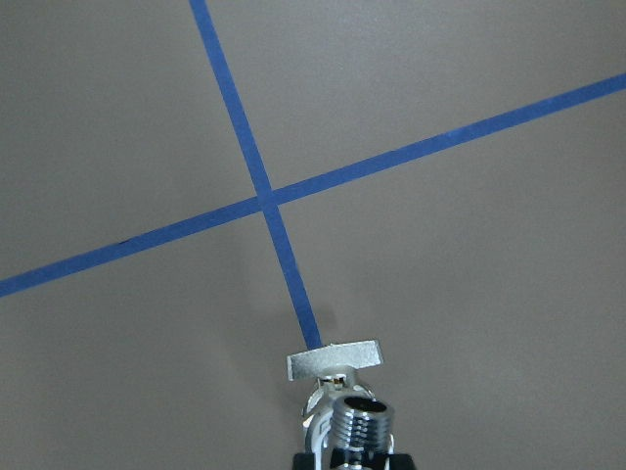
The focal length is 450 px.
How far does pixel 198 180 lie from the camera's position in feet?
0.937

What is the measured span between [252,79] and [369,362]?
7.41 inches

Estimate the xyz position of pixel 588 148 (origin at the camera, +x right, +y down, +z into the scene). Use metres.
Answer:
(0.175, -0.054, 0.287)

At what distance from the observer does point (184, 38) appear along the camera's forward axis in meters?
0.293

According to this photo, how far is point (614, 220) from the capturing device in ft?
0.930

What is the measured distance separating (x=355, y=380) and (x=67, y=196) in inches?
8.24

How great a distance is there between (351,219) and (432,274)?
6.1cm

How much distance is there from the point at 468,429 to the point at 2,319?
0.294m

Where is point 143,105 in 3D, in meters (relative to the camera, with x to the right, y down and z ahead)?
(-0.109, -0.082, 0.289)

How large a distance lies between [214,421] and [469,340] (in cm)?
16.4

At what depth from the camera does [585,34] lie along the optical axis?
0.293 meters

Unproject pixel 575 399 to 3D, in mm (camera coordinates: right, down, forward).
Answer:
(160, 102, 275)

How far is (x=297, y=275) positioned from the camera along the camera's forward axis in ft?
0.922

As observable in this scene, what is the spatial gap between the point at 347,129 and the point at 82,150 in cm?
16.9

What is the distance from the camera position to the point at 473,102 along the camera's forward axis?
0.289 metres

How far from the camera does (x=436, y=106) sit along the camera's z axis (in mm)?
289

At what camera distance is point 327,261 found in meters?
0.282

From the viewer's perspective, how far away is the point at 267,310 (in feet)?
0.916
